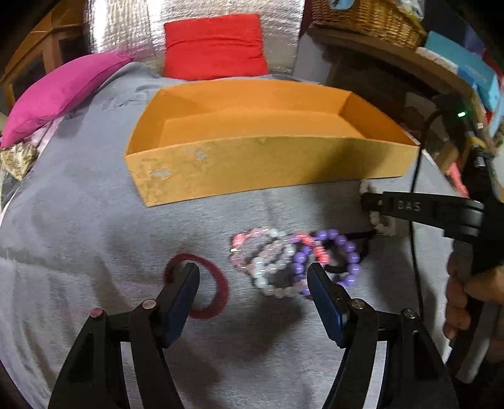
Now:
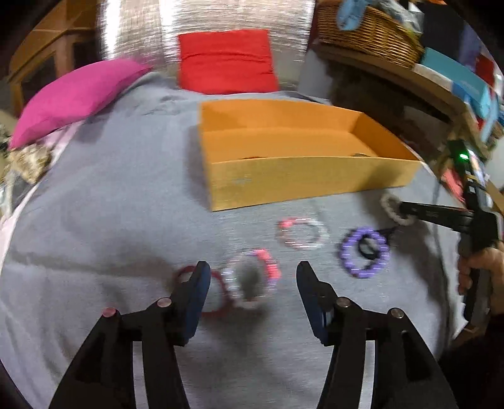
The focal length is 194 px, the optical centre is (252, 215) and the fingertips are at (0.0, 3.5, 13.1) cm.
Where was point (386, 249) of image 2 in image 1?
[355, 259]
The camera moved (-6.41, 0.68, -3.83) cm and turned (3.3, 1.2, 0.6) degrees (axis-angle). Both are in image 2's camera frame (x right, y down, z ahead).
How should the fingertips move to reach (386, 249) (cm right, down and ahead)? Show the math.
Same point in image 1: (355, 259)
Lens distortion: too large to triangulate
Depth by eye ≈ 17.4 cm
Right of the camera ≈ 14.9 cm
Down from the camera ≈ 3.7 cm
From the fingertips = (right, down, depth) − fingertips = (14.9, 3.7, 17.4) − (0.0, 3.5, 13.1) = (14.9, 0.2, 4.3) cm
Would the fingertips close on that exact spot? no
